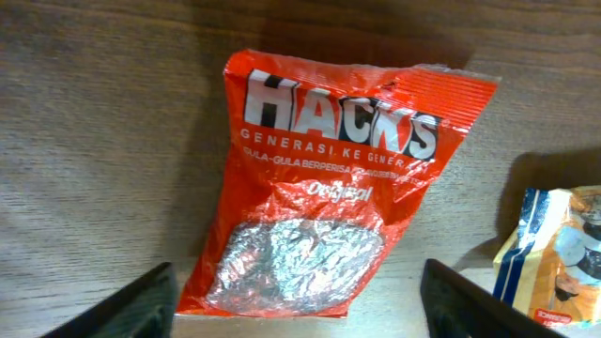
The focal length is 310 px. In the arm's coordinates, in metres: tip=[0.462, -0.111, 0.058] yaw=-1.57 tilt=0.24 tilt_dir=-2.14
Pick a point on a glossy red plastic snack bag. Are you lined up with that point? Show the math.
Glossy red plastic snack bag: at (349, 131)
Spot straight below the gripper: (282, 209)
Offset right in the picture: about 0.028 m
Offset up in the picture: about 0.029 m
Picture right, in the arm's axes = (cos(yaw), sin(yaw)) = (cos(-1.57), sin(-1.57)) = (0.001, -1.000)
Picture up, in the arm's axes = (-sin(yaw), cos(yaw)) = (1.000, 0.001)
Move = offset right * picture right + offset up * picture up = 0.028 * (0.001, -1.000) + 0.029 * (1.000, 0.001) = (0.029, -0.028) m
New position = tip + move = (0.462, -0.111) + (0.029, -0.028) = (0.491, -0.139) m
Distance to move = sqrt(0.029^2 + (-0.028)^2) = 0.040 m
Lined up (within 0.02 m)? 0.040 >= 0.02, so no
